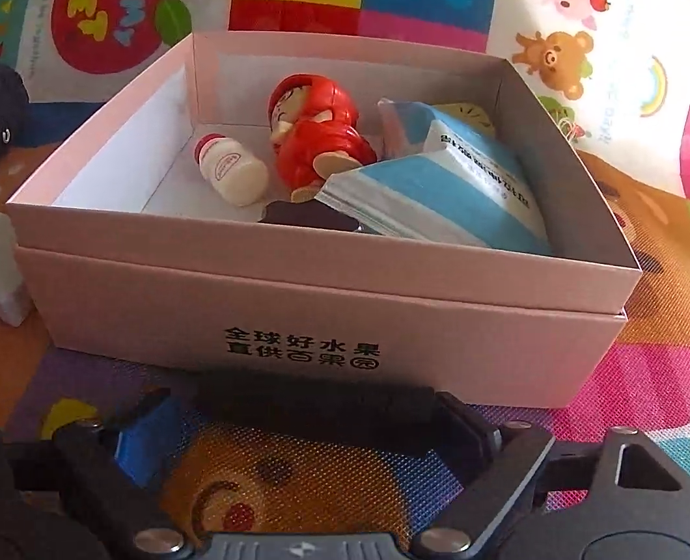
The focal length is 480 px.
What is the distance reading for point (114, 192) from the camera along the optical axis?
0.195m

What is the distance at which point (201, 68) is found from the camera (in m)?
0.270

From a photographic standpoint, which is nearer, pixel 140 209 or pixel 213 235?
pixel 213 235

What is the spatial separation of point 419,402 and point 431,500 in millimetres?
35

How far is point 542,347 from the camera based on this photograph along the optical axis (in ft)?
0.467

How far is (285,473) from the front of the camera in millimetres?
143

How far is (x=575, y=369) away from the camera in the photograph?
0.490 ft

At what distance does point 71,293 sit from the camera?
0.139 m

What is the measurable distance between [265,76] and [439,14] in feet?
0.485

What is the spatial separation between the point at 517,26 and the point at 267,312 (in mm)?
314

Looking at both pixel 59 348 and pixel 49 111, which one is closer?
pixel 59 348

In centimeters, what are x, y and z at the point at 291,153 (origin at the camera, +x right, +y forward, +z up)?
(-2.5, 22.1, 5.9)

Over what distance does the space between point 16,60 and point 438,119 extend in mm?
374

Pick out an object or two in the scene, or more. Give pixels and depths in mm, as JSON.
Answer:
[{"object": "red doll", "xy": [316, 130], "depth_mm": 218}, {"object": "pink box", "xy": [322, 311], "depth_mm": 135}, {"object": "black cylinder", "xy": [316, 404], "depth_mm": 140}, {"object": "small white bottle", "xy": [231, 169], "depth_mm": 222}, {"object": "blue-white packet", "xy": [452, 188], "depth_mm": 169}]

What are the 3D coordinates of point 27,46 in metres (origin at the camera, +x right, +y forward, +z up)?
(-0.274, 0.323, 0.208)

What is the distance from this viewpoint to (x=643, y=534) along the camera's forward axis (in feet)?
0.172

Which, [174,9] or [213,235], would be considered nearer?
[213,235]

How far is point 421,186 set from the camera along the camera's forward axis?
169 mm
